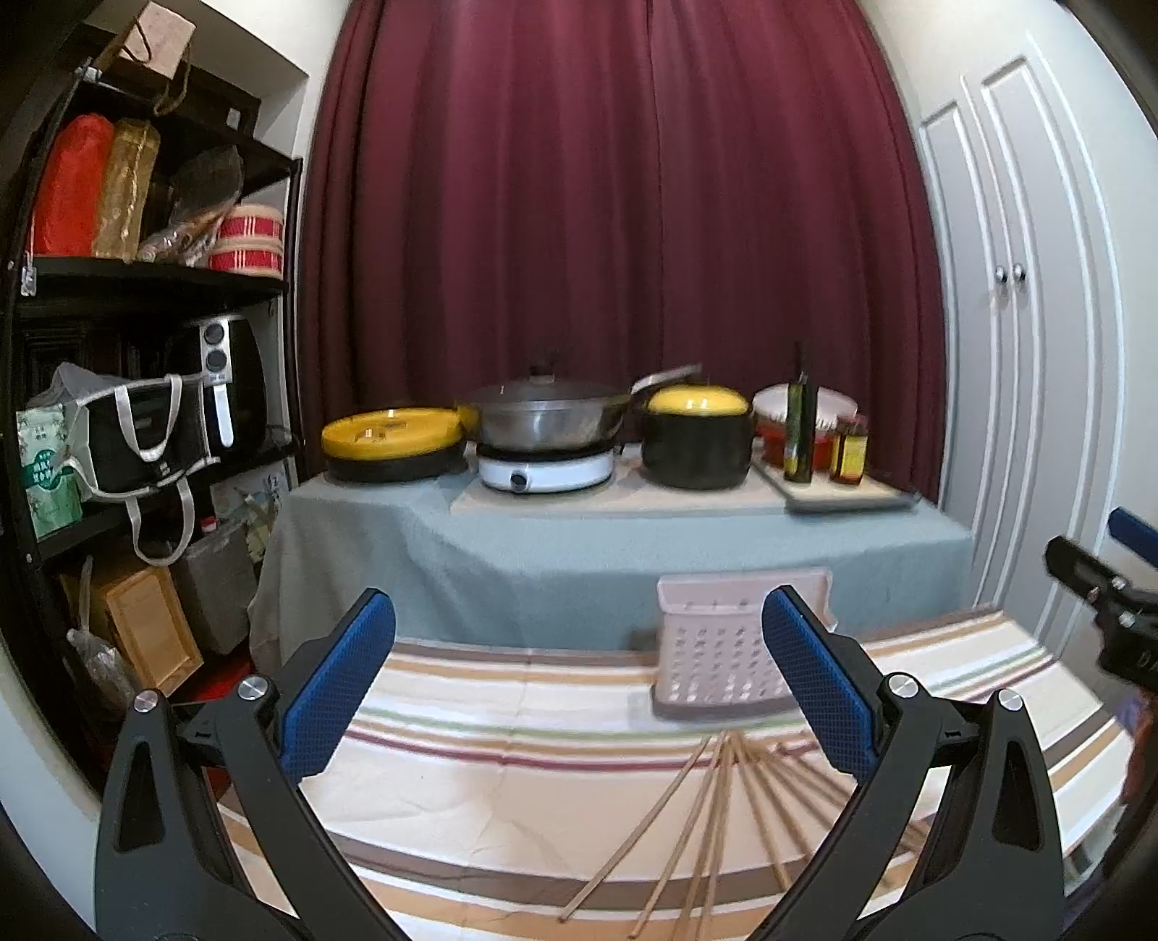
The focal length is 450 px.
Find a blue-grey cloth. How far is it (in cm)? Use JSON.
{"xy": [569, 583], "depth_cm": 64.1}
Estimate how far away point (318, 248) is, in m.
0.953
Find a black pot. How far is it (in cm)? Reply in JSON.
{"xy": [697, 442], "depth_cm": 74.9}
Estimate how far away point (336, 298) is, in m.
1.006
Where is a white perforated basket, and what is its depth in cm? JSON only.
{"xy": [717, 664], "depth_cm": 38.9}
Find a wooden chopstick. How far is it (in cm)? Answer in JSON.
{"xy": [649, 818], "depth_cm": 29.0}
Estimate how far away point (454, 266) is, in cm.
102.0
